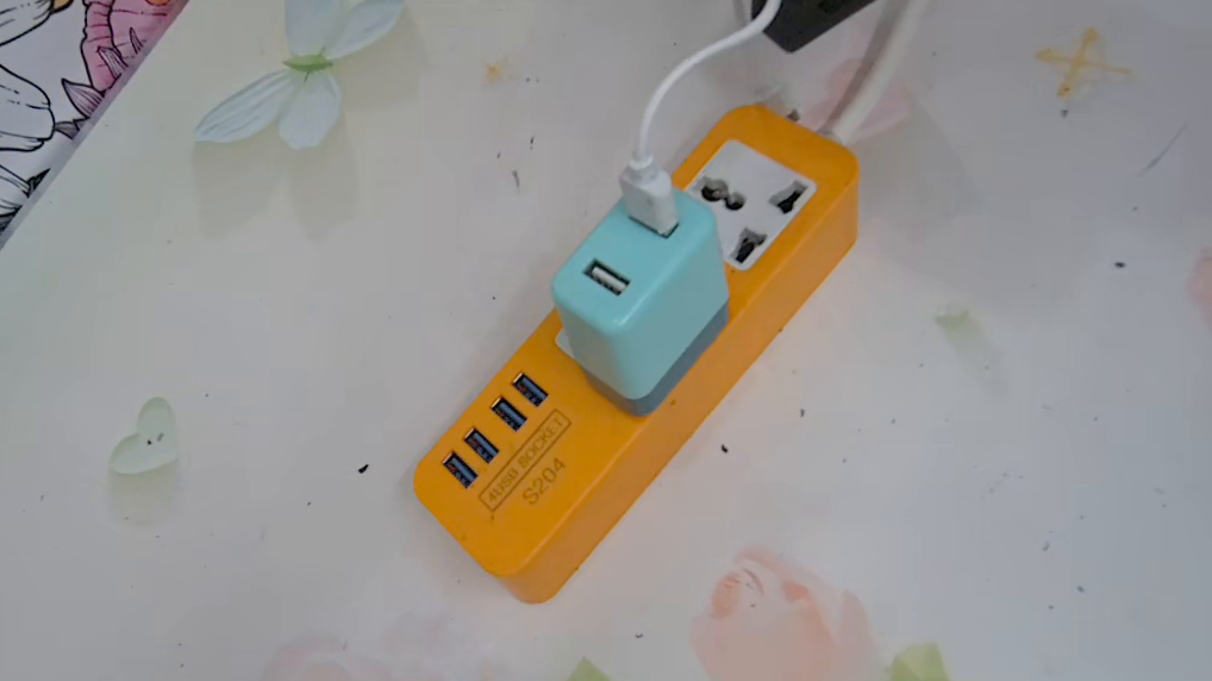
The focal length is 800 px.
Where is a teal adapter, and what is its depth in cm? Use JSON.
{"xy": [636, 304], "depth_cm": 19.3}
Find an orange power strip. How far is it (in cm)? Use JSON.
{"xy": [543, 513], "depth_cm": 23.3}
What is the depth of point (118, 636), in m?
0.31
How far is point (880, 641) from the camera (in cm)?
21.8
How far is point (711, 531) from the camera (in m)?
0.24
